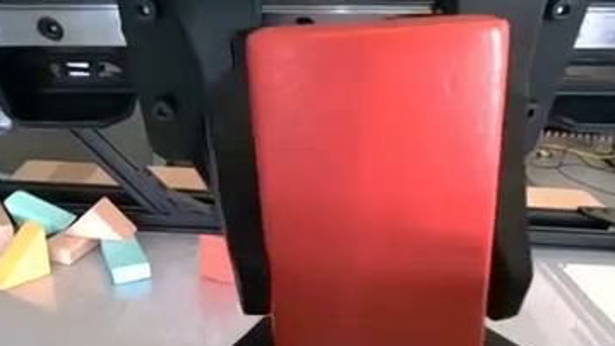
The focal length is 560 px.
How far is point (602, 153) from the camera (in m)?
3.740
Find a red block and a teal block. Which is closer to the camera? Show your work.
Red block: pixel (377, 96), depth ≈ 7.2 cm
Teal block: pixel (26, 208), depth ≈ 49.8 cm
Comparison: 7.2 < 49.8
Closer to the camera: red block
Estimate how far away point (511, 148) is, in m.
0.093
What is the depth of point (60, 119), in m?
0.155
